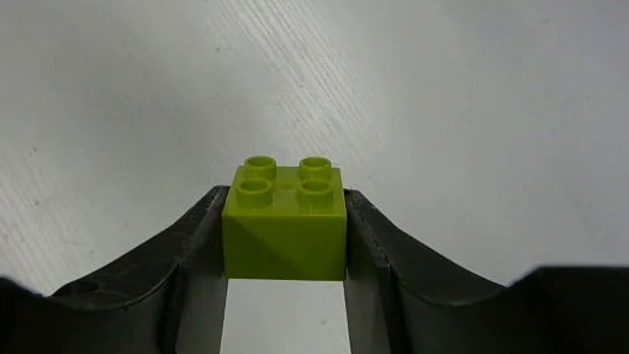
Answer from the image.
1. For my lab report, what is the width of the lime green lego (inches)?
1.2 in
